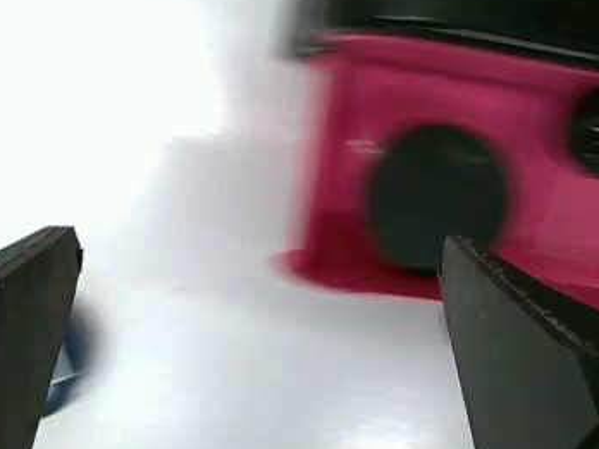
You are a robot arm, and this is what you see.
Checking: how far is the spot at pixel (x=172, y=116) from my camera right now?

13.6 inches.

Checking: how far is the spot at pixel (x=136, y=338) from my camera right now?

14.3 inches.

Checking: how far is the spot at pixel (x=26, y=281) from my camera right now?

4.8 inches.

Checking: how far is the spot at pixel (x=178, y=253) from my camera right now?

14.0 inches.

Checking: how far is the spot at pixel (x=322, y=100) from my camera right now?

9.8 inches.

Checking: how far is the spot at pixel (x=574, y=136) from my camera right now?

8.0 inches.

